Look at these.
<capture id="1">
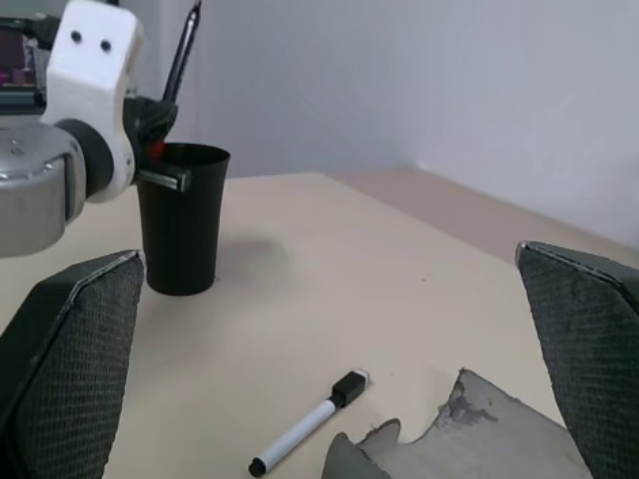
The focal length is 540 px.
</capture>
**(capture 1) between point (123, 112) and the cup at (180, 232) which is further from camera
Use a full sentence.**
Between point (123, 112) and the cup at (180, 232), the one lying at greater depth is the cup at (180, 232).

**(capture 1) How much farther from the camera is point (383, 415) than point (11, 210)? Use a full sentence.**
The additional distance from the camera to point (383, 415), beyond point (11, 210), is 3 in.

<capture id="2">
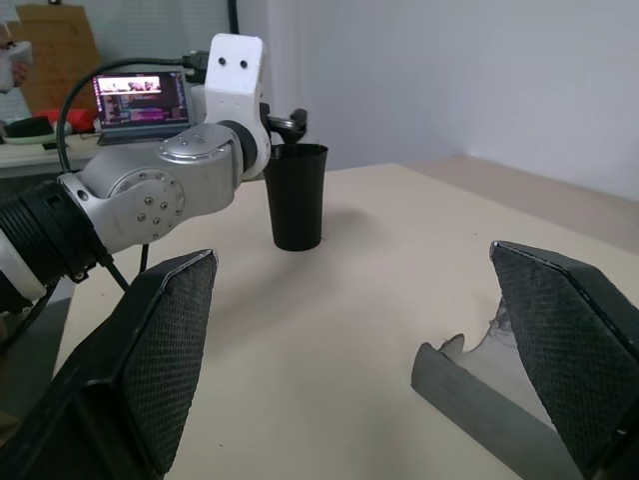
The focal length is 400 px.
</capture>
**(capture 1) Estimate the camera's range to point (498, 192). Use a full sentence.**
From where the picture was taken, point (498, 192) is about 31 in away.

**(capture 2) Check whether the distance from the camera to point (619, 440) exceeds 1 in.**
Yes

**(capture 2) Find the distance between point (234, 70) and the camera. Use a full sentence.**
The camera is separated from point (234, 70) by 12 in.

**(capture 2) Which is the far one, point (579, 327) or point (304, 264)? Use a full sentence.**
Comparing point (579, 327) with point (304, 264), the object at greater depth is point (304, 264).

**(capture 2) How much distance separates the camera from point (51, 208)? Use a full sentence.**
The camera depth at point (51, 208) is 9 in.

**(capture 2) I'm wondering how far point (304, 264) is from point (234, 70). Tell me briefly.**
Straight-line distance, point (234, 70) to point (304, 264): 8 in.

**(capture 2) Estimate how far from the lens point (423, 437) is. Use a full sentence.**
Point (423, 437) lies at roughly 9 in from the camera.

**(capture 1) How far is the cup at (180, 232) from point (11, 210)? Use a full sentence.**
The cup at (180, 232) and point (11, 210) sit about 7 in from each other.

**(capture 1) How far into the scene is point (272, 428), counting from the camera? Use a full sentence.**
Along the camera's viewing axis, point (272, 428) is 12 in out.

